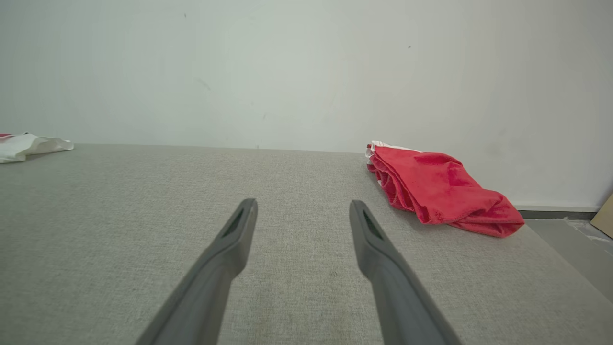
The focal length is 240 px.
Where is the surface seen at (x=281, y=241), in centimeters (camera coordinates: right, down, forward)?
(-2.3, 6.6, 22.8)

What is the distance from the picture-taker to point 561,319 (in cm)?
18.4

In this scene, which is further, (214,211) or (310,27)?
(310,27)

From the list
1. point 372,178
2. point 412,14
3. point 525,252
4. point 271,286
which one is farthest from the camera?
point 412,14

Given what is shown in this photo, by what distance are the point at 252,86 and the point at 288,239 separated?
51.2cm

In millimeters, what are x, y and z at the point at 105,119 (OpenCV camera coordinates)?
(-590, -158, 676)

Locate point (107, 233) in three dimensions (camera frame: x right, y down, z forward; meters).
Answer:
(-0.188, 0.058, 0.219)

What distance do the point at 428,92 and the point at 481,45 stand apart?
16.2 centimetres

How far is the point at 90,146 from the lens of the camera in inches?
16.24

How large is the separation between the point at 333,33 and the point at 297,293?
0.581 m

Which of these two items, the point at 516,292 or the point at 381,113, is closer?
the point at 516,292

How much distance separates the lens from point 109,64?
23.76 inches

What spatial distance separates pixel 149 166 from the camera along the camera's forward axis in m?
0.337

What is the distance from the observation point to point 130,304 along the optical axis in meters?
0.168

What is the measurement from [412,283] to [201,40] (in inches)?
27.00

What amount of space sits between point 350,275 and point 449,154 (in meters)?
0.671

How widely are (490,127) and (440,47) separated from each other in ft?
0.958

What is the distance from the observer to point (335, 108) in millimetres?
652

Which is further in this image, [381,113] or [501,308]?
[381,113]

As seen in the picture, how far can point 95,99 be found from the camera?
2.128ft

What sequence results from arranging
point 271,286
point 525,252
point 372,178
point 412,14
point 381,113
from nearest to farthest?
1. point 271,286
2. point 525,252
3. point 372,178
4. point 412,14
5. point 381,113

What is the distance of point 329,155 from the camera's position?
16.83 inches

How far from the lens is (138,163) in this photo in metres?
0.348
